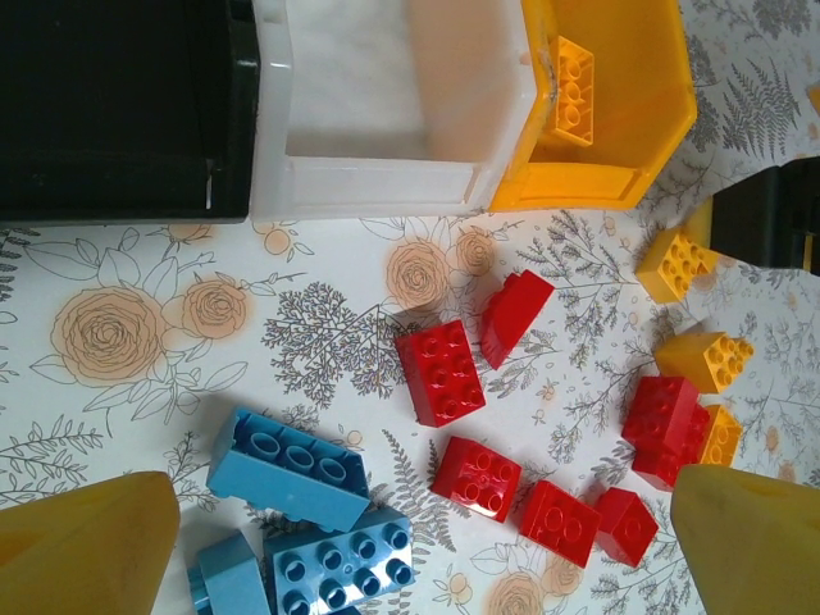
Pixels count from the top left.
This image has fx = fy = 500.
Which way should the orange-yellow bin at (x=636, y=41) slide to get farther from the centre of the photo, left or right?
Right.
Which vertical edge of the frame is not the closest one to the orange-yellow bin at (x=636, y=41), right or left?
Left.
